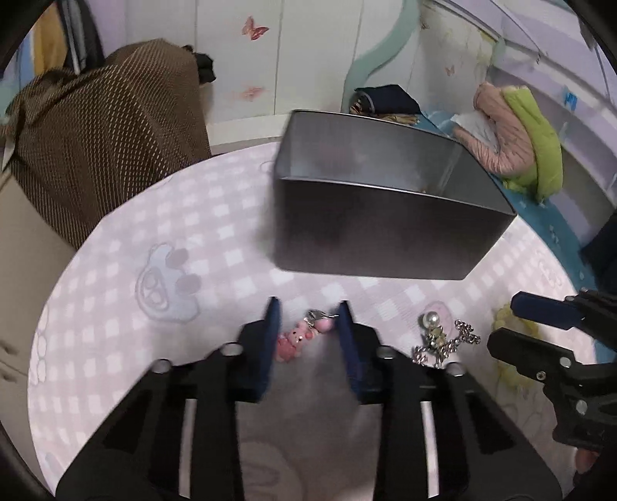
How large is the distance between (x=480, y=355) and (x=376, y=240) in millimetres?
108

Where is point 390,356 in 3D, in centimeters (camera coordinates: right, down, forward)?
(2.9, 3.9, 7.5)

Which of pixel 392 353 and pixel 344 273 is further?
pixel 344 273

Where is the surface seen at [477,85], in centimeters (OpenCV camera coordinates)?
(125.0, -120.6, 110.0)

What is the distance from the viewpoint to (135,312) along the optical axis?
0.115 m

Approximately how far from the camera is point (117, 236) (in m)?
0.150

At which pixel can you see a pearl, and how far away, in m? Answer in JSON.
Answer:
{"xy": [439, 339], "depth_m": 0.120}

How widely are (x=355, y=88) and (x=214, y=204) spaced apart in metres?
1.247

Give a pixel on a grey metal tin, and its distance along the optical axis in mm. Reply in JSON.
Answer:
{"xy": [385, 226], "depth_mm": 112}

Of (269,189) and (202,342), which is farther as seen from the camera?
(269,189)

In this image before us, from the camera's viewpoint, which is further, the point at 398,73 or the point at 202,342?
the point at 398,73

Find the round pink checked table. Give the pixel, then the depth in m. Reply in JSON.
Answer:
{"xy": [154, 246], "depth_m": 0.148}

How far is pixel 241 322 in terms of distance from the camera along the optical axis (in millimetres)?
122

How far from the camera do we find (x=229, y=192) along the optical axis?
188mm

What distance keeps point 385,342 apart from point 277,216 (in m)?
0.090

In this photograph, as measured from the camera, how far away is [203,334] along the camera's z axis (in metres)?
0.115

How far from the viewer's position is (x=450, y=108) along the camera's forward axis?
1.245 m

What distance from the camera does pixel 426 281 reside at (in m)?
0.148

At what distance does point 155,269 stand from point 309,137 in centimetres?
14.7

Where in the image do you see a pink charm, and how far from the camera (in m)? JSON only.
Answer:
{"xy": [297, 339], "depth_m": 0.118}

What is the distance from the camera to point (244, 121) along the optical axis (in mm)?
1040
